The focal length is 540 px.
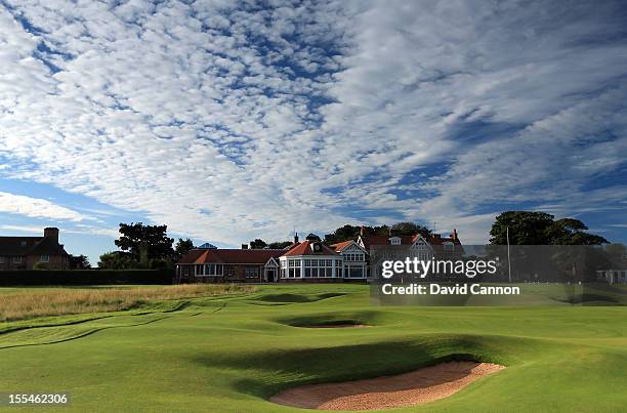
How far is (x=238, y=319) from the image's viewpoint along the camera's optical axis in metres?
27.7

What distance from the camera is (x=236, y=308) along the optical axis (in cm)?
3647

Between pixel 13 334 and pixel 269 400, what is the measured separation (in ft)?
42.5

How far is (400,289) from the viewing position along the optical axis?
44.4 metres

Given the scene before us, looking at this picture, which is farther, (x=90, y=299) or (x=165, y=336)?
(x=90, y=299)

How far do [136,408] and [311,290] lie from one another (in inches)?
2063

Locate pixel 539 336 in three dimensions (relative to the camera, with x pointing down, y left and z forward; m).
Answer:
(5.61, -9.74, 23.45)

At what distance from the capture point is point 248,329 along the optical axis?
23.0m

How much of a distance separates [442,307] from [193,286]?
25.7 meters

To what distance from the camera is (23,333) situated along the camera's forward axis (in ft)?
67.7

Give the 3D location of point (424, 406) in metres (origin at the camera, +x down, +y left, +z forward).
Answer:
(4.21, -2.34, 11.47)

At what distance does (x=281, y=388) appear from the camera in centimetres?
1373

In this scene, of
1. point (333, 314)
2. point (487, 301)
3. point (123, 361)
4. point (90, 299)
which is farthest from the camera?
point (487, 301)

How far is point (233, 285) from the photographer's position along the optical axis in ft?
196

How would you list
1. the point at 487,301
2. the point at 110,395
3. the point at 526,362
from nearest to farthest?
the point at 110,395
the point at 526,362
the point at 487,301

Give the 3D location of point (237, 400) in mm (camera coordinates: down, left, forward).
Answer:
(3932, 1550, 11047)

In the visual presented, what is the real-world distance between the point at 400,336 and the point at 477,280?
31.1m

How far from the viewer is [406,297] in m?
44.0

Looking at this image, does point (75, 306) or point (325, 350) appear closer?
point (325, 350)

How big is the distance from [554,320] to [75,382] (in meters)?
26.9

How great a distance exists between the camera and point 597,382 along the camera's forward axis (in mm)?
12555

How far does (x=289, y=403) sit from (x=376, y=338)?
7053 mm

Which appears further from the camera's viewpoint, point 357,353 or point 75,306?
point 75,306
